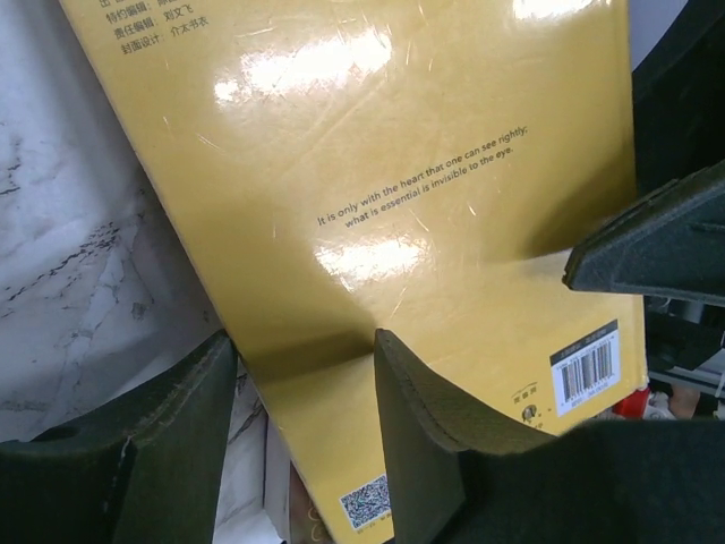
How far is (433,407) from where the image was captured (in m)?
0.087

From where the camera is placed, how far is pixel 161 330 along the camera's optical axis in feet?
0.484

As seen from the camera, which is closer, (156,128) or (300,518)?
(156,128)

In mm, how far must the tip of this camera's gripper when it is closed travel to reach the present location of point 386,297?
28

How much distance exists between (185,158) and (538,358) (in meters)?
0.140

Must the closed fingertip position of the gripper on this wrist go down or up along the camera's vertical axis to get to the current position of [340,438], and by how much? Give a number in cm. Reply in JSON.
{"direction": "down", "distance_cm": 3.4}

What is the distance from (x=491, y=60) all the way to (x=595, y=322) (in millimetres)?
107

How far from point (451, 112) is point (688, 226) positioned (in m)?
0.076

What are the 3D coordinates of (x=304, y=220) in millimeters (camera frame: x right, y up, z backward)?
(-16, 14, -131)

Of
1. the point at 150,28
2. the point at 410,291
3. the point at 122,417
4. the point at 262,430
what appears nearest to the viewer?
the point at 122,417

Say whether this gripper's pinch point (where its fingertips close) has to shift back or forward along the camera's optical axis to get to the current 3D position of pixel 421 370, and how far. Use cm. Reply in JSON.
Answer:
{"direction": "back", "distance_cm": 3.9}

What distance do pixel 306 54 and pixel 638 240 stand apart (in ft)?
0.349

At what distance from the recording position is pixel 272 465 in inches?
7.75

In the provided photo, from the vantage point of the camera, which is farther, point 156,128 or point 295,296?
point 295,296

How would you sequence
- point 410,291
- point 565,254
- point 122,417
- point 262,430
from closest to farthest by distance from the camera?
point 122,417 → point 410,291 → point 565,254 → point 262,430

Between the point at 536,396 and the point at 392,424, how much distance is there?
0.102m

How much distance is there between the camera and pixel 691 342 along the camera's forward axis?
38.2cm

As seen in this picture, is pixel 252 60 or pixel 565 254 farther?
pixel 565 254

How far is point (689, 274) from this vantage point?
0.509 ft

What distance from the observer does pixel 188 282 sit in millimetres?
153

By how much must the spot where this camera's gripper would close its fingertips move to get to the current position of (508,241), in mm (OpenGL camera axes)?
(64, 30, -13)

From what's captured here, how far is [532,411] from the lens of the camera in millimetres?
192

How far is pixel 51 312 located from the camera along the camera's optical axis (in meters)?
0.118

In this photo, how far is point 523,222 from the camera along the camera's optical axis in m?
0.161

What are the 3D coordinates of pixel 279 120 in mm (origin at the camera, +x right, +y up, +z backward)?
(-21, 37, -120)

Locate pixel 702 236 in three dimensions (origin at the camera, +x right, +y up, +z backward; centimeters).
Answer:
(9.8, 1.0, -14.8)

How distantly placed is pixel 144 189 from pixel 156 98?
0.112 ft
